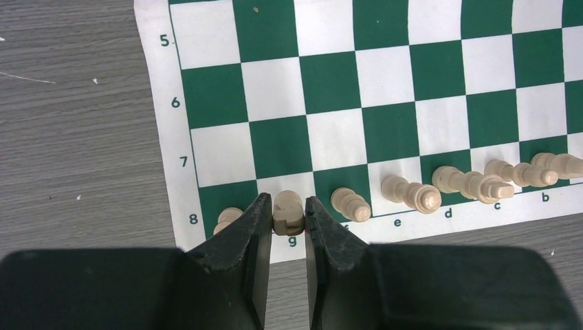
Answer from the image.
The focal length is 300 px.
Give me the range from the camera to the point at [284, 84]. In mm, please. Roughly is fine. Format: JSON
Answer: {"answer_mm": 189}
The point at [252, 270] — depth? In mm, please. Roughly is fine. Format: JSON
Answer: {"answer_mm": 74}
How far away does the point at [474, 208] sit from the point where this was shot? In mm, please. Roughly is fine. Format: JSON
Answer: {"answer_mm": 207}
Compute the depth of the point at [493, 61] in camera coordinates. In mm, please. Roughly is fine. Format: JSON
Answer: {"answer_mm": 200}
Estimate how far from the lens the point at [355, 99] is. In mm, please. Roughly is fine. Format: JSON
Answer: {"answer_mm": 193}
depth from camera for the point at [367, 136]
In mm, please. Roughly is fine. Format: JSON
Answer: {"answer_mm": 196}
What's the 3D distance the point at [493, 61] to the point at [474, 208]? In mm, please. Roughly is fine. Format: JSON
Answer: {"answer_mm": 102}
